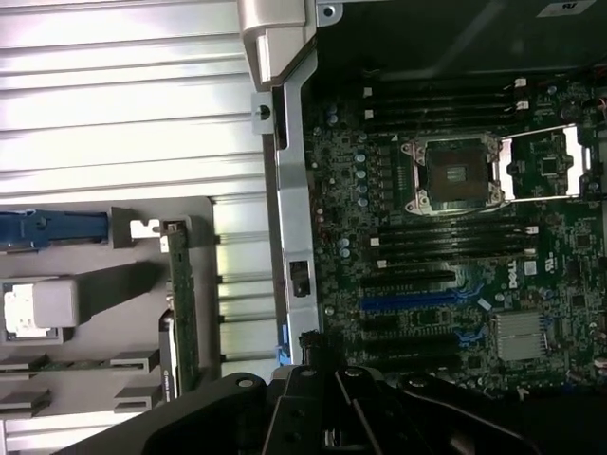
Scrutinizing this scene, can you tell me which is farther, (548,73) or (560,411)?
(548,73)

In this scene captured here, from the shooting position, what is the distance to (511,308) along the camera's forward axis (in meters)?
0.36

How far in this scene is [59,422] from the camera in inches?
14.79

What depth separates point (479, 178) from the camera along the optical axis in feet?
1.16

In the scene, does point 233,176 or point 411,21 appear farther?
point 233,176

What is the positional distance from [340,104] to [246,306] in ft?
0.71

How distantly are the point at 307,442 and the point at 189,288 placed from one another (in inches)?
11.08

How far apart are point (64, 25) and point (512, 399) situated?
0.57m

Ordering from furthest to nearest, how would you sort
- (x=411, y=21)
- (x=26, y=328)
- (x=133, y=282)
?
(x=26, y=328) > (x=133, y=282) > (x=411, y=21)

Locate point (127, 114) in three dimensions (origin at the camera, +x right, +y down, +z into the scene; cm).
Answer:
(-17.5, -11.8, 37.1)

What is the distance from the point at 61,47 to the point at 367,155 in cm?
32.4

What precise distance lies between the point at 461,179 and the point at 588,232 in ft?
0.46

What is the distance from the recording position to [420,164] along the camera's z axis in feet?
1.16

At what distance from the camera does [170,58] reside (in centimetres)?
37.0

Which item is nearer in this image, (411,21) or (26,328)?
(411,21)

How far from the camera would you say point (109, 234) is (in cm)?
32.8

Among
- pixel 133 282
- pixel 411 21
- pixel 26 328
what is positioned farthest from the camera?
pixel 26 328

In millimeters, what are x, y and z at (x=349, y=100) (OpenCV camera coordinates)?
(44, -125, 351)

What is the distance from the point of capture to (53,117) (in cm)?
37.0

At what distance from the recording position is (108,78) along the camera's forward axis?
14.56 inches

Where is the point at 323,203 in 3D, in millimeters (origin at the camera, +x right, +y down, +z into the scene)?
(20, -27, 352)

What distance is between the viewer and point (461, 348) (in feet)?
1.18

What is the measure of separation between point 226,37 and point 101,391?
0.38m
